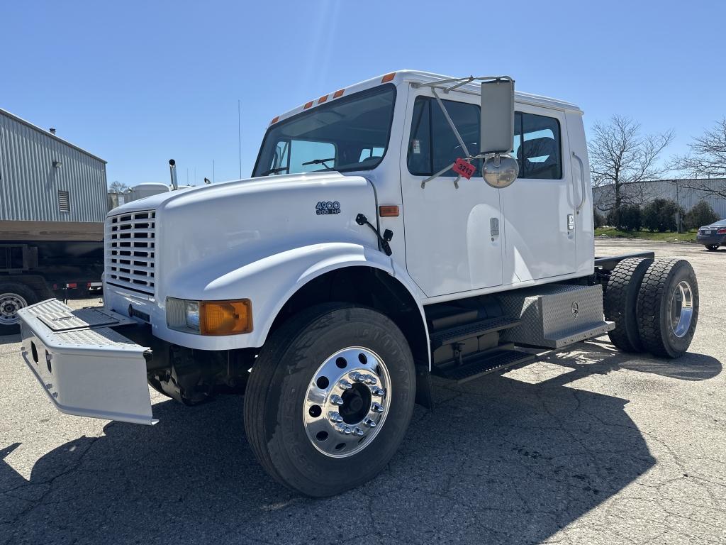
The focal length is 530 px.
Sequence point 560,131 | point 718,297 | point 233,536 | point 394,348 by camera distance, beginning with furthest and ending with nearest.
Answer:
point 718,297 > point 560,131 > point 394,348 > point 233,536

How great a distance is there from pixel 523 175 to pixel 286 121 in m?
1.94

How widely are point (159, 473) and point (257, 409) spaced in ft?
3.40

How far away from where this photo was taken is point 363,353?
9.37ft

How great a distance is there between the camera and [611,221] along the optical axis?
40656 mm

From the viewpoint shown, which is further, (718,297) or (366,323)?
(718,297)

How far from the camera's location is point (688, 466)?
10.1 ft

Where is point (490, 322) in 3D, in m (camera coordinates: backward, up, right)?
(-3.81, -0.36, 0.92)

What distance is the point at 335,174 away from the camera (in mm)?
3277

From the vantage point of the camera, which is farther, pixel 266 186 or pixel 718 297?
pixel 718 297

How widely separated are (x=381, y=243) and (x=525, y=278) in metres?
1.52

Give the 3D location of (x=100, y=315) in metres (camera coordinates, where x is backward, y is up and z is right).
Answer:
(-3.08, -0.25, -1.53)

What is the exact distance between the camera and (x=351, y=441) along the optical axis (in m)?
2.84

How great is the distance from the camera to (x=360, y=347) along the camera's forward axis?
2818 millimetres

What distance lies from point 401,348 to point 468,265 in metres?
0.98

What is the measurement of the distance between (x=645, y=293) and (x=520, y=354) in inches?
82.9

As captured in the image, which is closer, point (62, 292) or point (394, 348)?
point (394, 348)

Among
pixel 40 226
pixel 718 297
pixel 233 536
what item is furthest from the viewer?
pixel 718 297

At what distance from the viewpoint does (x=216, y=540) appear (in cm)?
244

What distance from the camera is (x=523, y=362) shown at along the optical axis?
373 cm

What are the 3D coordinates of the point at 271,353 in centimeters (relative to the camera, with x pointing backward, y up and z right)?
(-260, -40, -45)

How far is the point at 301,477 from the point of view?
2637 mm

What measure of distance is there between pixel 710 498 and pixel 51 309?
3907mm
